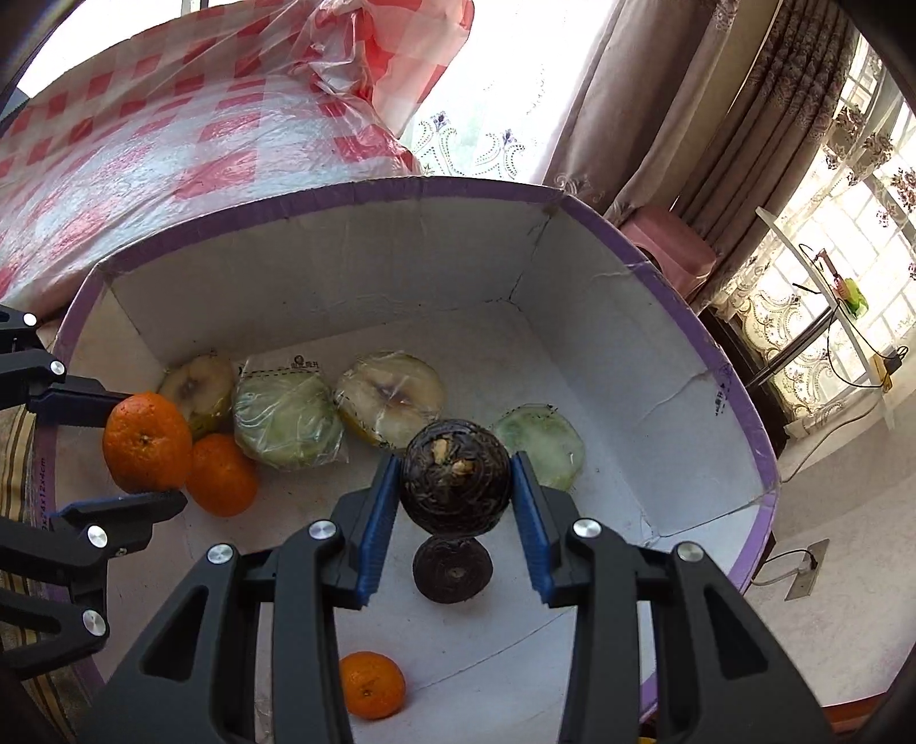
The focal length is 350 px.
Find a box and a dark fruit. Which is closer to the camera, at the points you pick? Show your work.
Box: at (510, 288), depth ≈ 29.1 cm
Dark fruit: at (456, 479), depth ≈ 10.2 cm
Compare the depths: 10.2 < 29.1
Closer: dark fruit
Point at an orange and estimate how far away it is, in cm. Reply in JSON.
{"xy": [373, 675], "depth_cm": 11.6}
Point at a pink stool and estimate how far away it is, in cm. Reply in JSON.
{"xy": [685, 259], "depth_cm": 77.0}
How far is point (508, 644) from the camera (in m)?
0.159
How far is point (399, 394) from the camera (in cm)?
20.1
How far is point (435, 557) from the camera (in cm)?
16.0
